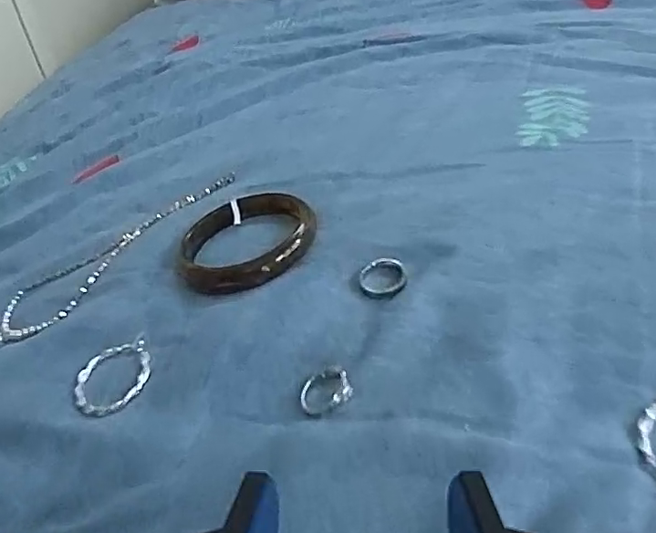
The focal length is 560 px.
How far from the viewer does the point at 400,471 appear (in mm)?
169

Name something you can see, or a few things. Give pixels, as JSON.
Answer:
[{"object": "small ring", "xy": [325, 391]}]

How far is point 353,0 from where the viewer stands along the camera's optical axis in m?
0.701

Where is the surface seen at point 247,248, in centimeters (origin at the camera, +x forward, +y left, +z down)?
(29.0, 4.2, -1.0)

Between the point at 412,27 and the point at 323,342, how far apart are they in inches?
17.02

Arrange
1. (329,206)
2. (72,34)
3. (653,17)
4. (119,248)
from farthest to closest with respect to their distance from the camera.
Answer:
(72,34) → (653,17) → (119,248) → (329,206)

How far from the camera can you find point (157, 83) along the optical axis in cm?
58.8

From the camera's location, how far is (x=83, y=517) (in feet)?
0.614

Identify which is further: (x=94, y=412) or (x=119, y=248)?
(x=119, y=248)

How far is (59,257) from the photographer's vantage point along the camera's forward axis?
1.128 ft

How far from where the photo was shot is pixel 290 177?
0.337 meters

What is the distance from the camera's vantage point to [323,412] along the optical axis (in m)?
0.197

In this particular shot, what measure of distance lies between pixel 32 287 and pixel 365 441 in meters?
0.255

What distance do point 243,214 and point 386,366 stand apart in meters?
0.143

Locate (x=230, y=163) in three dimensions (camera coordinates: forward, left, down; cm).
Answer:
(37.8, 6.7, -7.1)

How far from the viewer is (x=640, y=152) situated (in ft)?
0.944

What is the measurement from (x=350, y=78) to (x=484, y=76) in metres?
0.111

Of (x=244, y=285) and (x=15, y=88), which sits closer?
(x=244, y=285)
